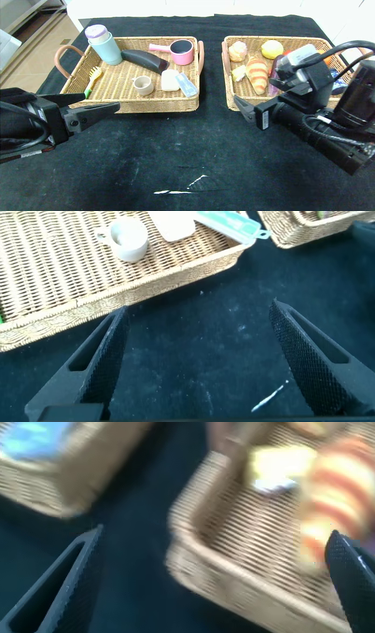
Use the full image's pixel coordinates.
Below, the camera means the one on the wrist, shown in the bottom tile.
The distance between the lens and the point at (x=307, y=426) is 33.6 centimetres.
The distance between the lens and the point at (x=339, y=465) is 25.2 centimetres.
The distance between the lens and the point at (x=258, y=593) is 19.9 centimetres.
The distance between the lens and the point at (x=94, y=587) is 11.2 centimetres.
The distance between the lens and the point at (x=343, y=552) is 11.4 centimetres.
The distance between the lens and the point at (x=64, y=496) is 25.7 centimetres.
